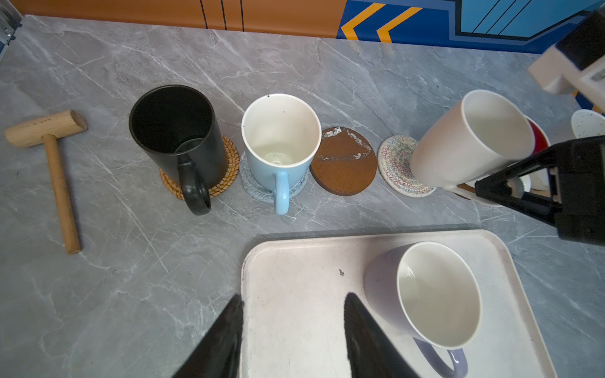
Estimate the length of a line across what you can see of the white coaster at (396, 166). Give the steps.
Physical size ~ 10.3 cm
Edges: (390, 137), (415, 197)
Size in pixels = sqrt((415 - 390)**2 + (197 - 137)**2) = 65 px
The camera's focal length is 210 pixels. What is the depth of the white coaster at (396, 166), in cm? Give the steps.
Distance from the camera = focal length * physical size / size in pixels = 210 * 10.3 / 65 = 33.3 cm
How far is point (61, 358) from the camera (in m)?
0.217
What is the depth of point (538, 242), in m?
0.338
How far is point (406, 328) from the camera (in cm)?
19.8
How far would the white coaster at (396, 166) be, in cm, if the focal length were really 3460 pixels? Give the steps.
Distance from the camera = focal length * physical size / size in pixels = 3460 * 10.3 / 65 = 548.3 cm
